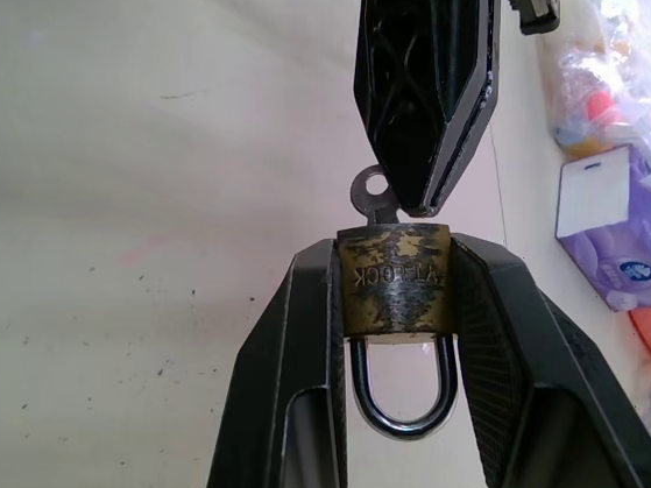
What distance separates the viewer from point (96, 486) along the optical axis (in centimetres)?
12.8

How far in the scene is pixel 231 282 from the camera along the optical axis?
0.171 metres

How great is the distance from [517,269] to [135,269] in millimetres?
118

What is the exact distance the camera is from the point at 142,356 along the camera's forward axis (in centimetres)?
14.5

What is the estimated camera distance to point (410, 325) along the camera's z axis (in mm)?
86

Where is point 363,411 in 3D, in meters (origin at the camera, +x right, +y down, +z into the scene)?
(0.007, 0.032, 0.089)

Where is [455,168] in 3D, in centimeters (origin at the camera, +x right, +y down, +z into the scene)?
(2.9, -1.7, 10.2)

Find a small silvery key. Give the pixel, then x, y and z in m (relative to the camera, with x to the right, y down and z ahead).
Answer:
(374, 191), at (0.012, -0.012, 0.109)

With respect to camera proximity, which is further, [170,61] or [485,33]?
[170,61]

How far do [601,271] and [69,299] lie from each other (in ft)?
1.259

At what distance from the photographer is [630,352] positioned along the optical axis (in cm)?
41.9

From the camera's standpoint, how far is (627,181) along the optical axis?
349mm

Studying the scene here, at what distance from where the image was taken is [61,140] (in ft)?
0.464

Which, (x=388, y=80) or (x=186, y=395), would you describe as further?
(x=186, y=395)

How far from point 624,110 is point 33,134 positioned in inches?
16.51

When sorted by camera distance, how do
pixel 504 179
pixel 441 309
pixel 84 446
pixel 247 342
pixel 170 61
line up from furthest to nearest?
pixel 504 179
pixel 170 61
pixel 84 446
pixel 441 309
pixel 247 342

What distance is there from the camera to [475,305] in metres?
0.078

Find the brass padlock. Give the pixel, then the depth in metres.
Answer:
(394, 281), 0.089 metres

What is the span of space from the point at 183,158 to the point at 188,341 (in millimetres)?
65
